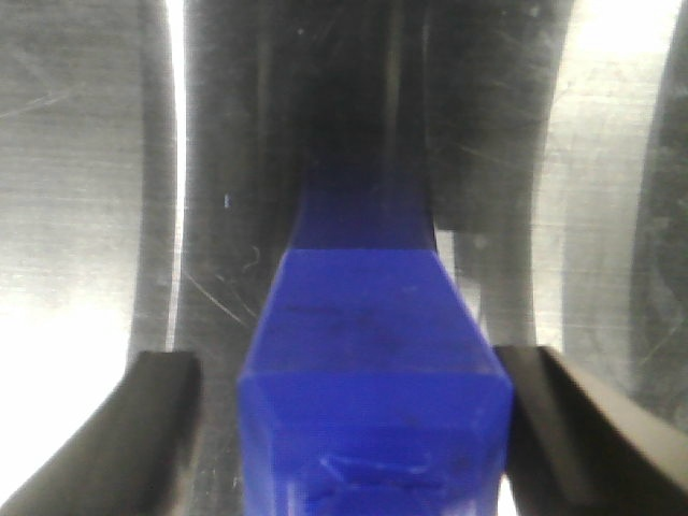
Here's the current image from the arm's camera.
### how far apart the spot at (212, 146) and the spot at (335, 46)
Measure in centimeters. Number only.
4.2

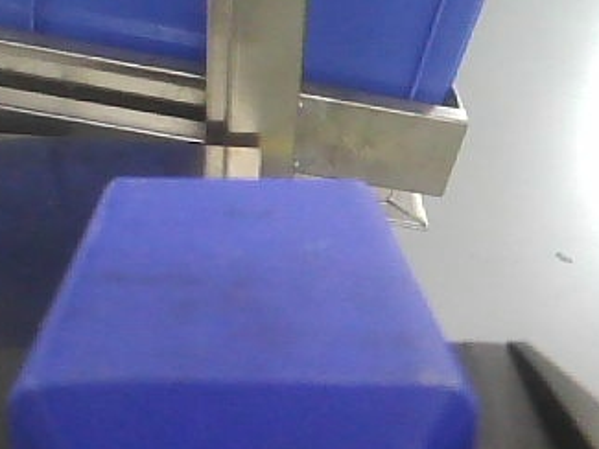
### how far apart the spot at (323, 218) and the spot at (328, 396)
Measure in centimeters. Number only.
4.1

